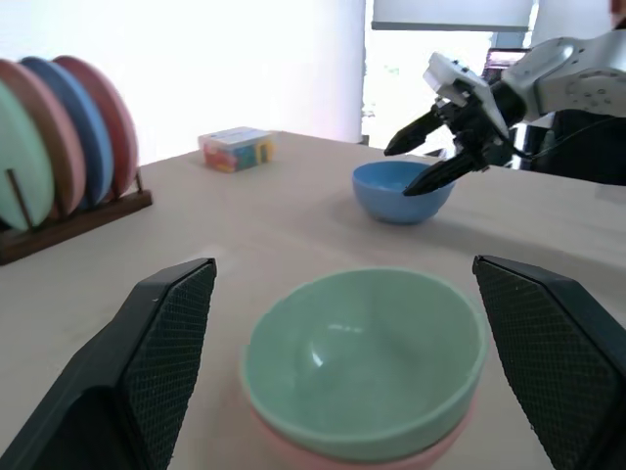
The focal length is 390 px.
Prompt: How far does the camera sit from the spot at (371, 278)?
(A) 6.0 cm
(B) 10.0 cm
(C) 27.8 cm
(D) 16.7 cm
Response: C

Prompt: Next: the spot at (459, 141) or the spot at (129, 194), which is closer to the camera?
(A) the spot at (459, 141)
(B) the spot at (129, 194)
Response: A

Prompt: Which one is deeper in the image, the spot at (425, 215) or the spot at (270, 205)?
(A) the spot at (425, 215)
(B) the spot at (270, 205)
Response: B

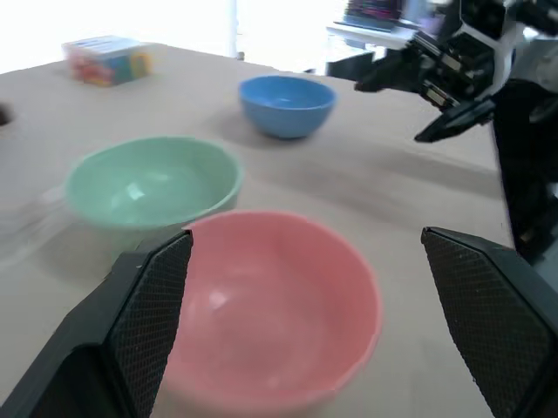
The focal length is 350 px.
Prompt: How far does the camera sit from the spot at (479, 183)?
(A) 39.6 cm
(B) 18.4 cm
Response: A

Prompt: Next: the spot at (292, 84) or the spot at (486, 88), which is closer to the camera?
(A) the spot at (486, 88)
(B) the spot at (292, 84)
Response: A

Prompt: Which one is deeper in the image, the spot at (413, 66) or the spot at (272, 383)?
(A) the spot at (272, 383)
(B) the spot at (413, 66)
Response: B

